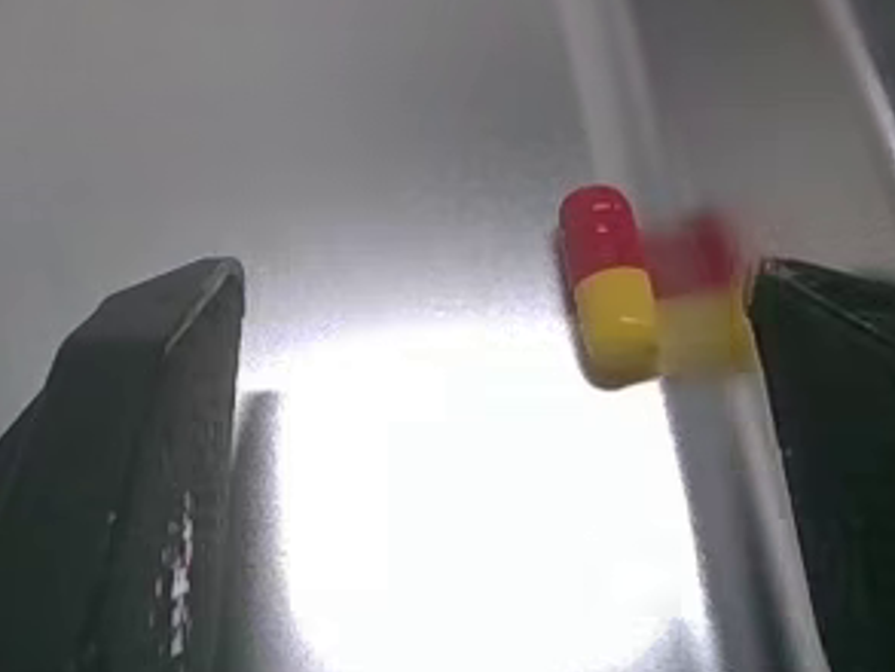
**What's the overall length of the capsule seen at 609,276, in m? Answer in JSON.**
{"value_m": 0.020}

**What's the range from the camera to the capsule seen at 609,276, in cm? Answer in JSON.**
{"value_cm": 11.7}

